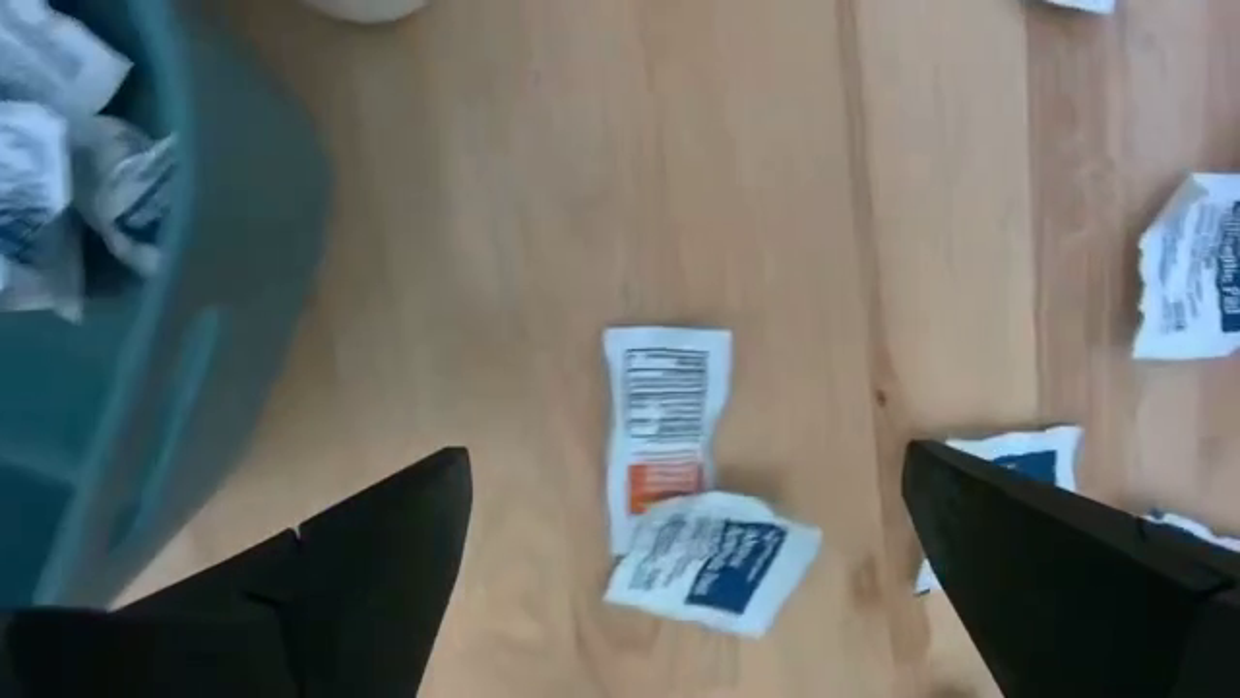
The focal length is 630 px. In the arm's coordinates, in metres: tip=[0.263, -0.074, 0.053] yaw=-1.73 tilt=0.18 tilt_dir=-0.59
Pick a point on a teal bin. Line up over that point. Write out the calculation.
Teal bin: at (136, 386)
Going straight down, the gripper lands at: (647, 386)
Gap right in the picture: about -0.079 m
Gap up in the picture: about 0.019 m
Picture right, in the arm's axes = (cos(yaw), sin(yaw)) = (cos(-1.73), sin(-1.73)) = (-0.159, -0.987)
Picture up, in the arm's axes = (-sin(yaw), cos(yaw)) = (0.987, -0.159)
Move = gap right * picture right + gap up * picture up = -0.079 * (-0.159, -0.987) + 0.019 * (0.987, -0.159) = (0.031, 0.075) m
New position = tip + move = (0.263, -0.074) + (0.031, 0.075) = (0.294, 0.001) m
Length of the move = sqrt(0.031^2 + 0.075^2) = 0.081 m
Lined up before the move (within 0.02 m)? 0.081 >= 0.02, so no
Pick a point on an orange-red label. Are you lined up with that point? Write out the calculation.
Orange-red label: at (661, 481)
Going straight down, the gripper lands at: (647, 386)
Gap right in the picture: about 0.003 m
Gap up in the picture: about -0.028 m
Picture right, in the arm's axes = (cos(yaw), sin(yaw)) = (cos(-1.73), sin(-1.73)) = (-0.159, -0.987)
Picture up, in the arm's axes = (-sin(yaw), cos(yaw)) = (0.987, -0.159)
Move = gap right * picture right + gap up * picture up = 0.003 * (-0.159, -0.987) + (-0.028) * (0.987, -0.159) = (-0.028, 0.001) m
New position = tip + move = (0.263, -0.074) + (-0.028, 0.001) = (0.235, -0.073) m
Length of the move = sqrt((-0.028)^2 + 0.001^2) = 0.028 m
Lined up (within 0.02 m)? 0.028 >= 0.02, so no
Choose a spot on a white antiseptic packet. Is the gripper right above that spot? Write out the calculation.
White antiseptic packet: at (1190, 241)
Going straight down, the gripper lands at: (647, 386)
Gap right in the picture: about 0.142 m
Gap up in the picture: about 0.037 m
Picture right, in the arm's axes = (cos(yaw), sin(yaw)) = (cos(-1.73), sin(-1.73)) = (-0.159, -0.987)
Picture up, in the arm's axes = (-sin(yaw), cos(yaw)) = (0.987, -0.159)
Move = gap right * picture right + gap up * picture up = 0.142 * (-0.159, -0.987) + 0.037 * (0.987, -0.159) = (0.014, -0.146) m
New position = tip + move = (0.263, -0.074) + (0.014, -0.146) = (0.277, -0.220) m
Length of the move = sqrt(0.014^2 + (-0.146)^2) = 0.147 m
Lined up (within 0.02 m)? 0.147 >= 0.02, so no
